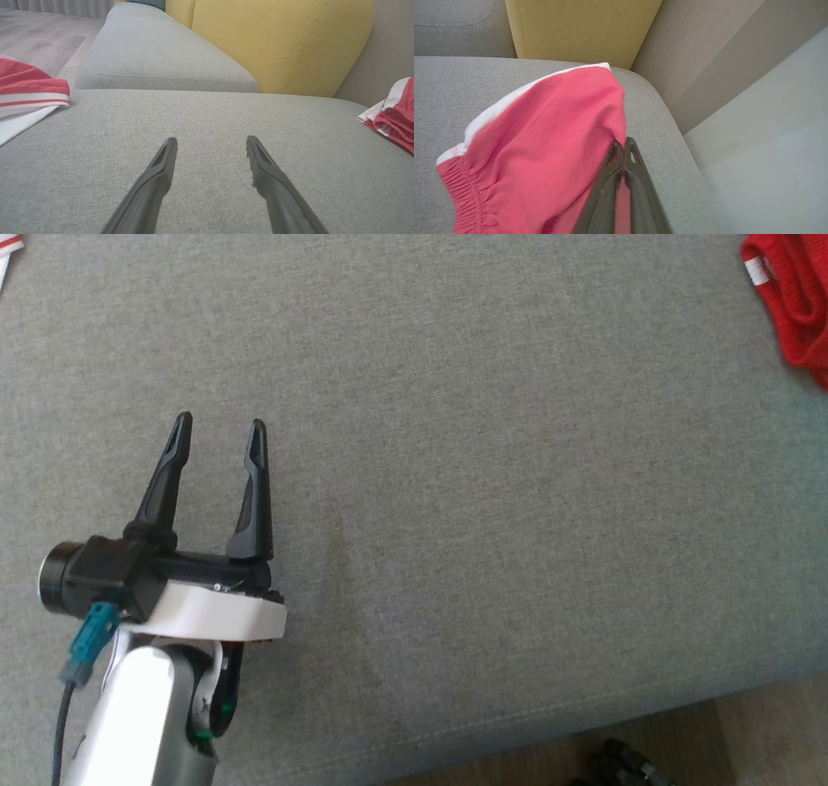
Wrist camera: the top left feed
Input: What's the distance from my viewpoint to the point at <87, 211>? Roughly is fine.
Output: ~12cm.
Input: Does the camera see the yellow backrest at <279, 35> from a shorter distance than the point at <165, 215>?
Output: No.
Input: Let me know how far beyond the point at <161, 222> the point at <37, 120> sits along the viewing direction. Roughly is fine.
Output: ~6cm.
